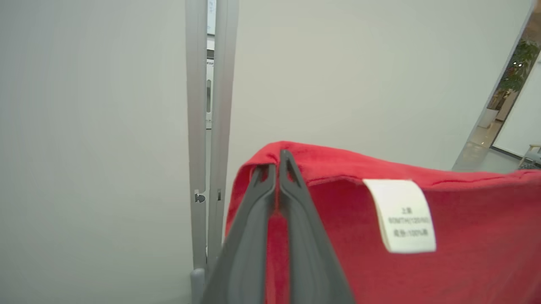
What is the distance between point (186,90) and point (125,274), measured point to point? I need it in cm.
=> approx. 49.1 centimeters
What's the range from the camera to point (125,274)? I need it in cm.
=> approx. 49.5 centimeters
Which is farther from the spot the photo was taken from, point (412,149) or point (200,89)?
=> point (412,149)
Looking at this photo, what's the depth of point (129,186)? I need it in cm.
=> approx. 40.4 centimeters
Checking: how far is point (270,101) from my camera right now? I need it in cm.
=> approx. 43.4 centimeters
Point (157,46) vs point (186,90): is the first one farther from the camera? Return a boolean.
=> false
